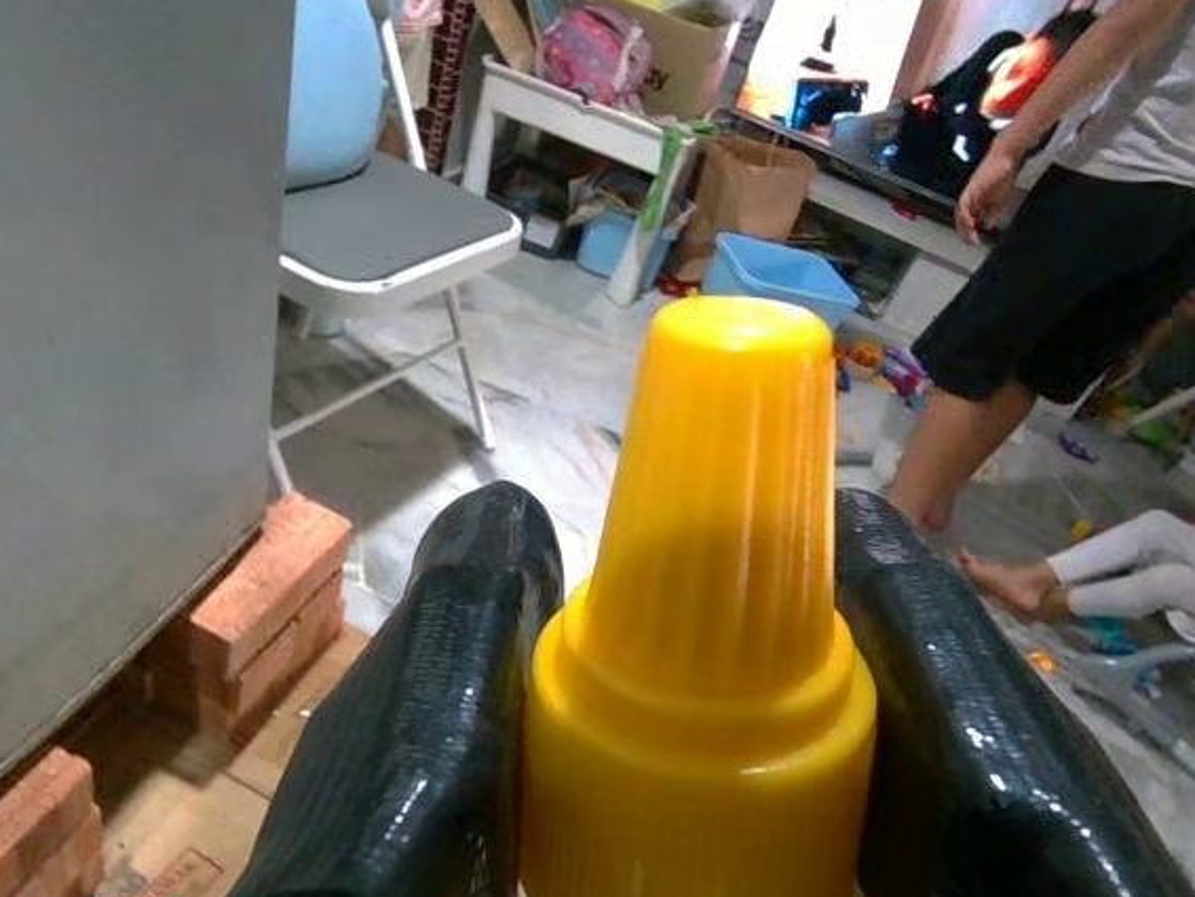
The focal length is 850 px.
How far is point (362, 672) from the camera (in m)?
0.068
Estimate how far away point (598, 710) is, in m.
0.065
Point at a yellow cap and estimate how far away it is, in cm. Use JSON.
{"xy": [702, 596], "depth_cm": 6.2}
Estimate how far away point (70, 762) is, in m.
0.650
